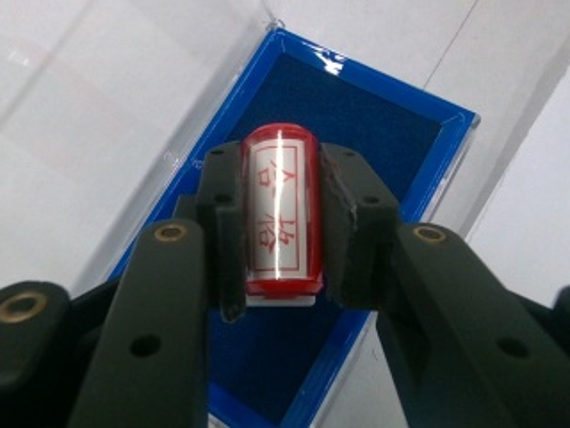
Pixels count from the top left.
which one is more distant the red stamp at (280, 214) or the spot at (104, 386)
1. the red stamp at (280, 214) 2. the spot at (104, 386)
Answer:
1
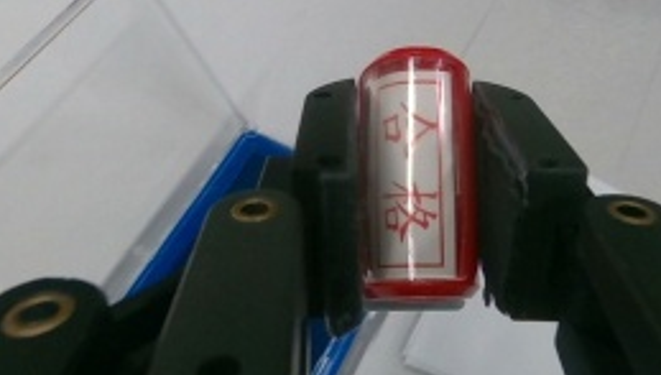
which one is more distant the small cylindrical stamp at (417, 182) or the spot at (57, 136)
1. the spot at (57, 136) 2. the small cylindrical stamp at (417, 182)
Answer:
1
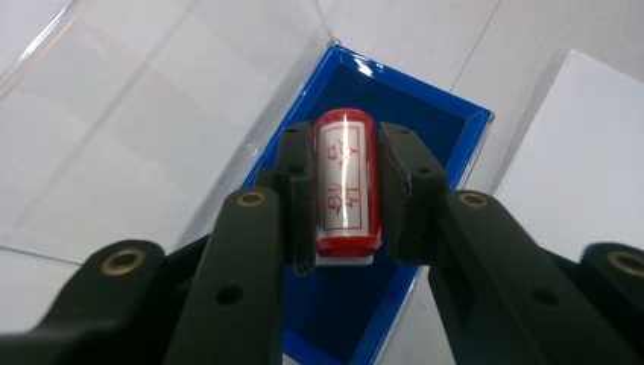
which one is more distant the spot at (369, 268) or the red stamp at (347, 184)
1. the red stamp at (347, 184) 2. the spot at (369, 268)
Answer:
2
